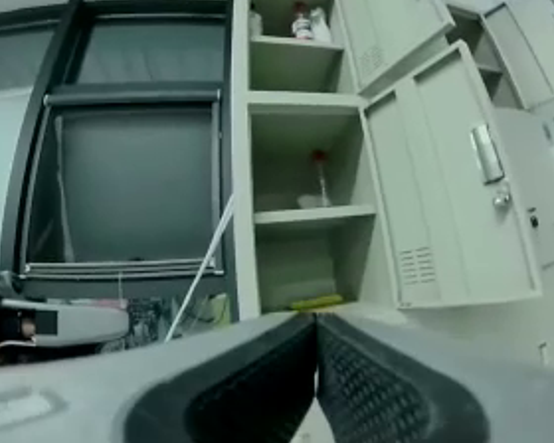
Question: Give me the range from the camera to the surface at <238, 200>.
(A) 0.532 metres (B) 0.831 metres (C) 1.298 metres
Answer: A

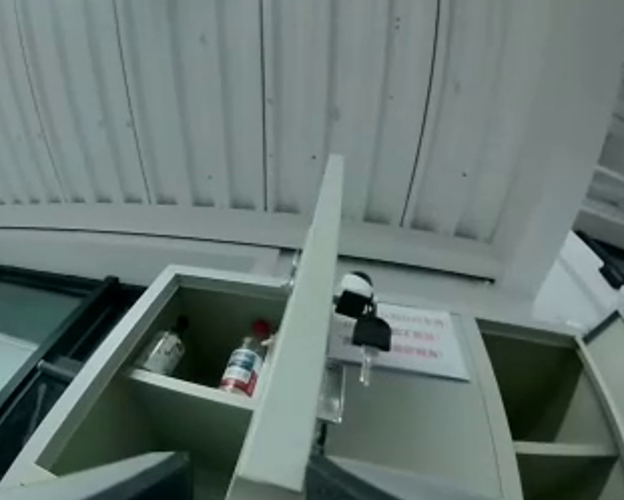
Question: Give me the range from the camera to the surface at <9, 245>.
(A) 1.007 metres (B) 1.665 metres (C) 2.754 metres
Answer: B

